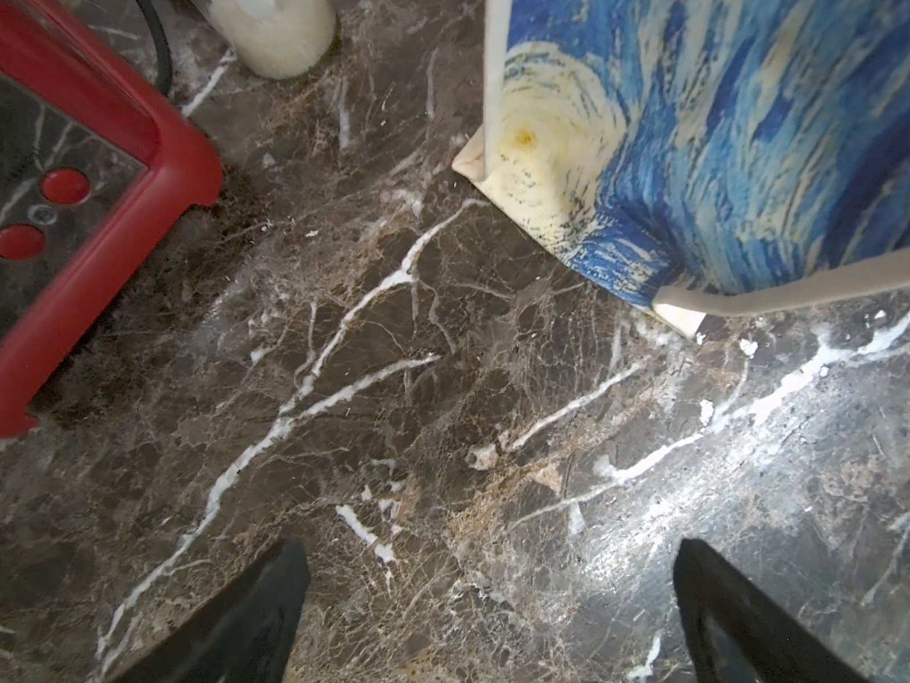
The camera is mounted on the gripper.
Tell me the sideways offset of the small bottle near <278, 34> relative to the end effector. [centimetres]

left 11.3

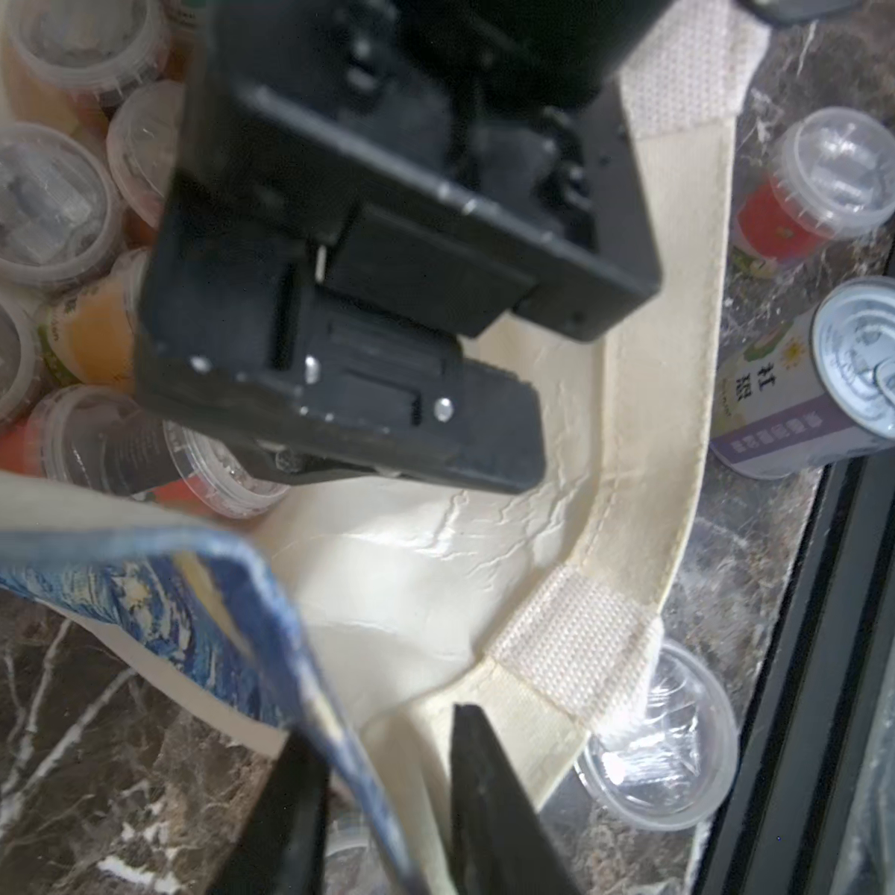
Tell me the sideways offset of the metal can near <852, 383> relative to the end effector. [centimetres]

right 20.9

